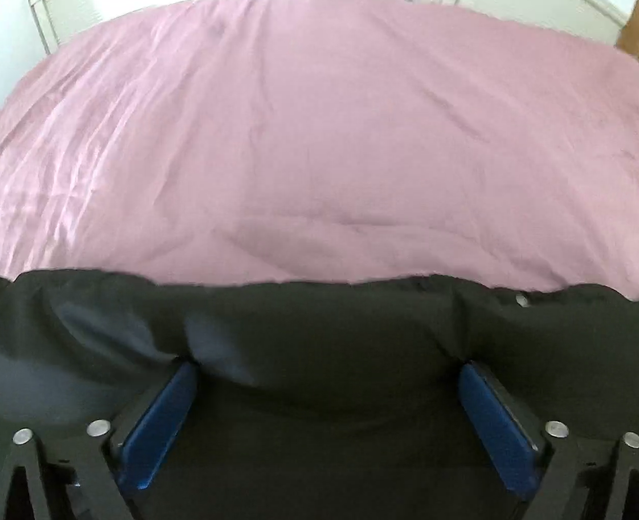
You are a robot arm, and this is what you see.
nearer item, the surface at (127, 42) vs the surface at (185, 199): the surface at (185, 199)
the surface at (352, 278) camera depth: 8 inches
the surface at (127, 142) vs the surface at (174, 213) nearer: the surface at (174, 213)
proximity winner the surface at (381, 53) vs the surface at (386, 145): the surface at (386, 145)
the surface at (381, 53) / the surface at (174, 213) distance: 14 inches
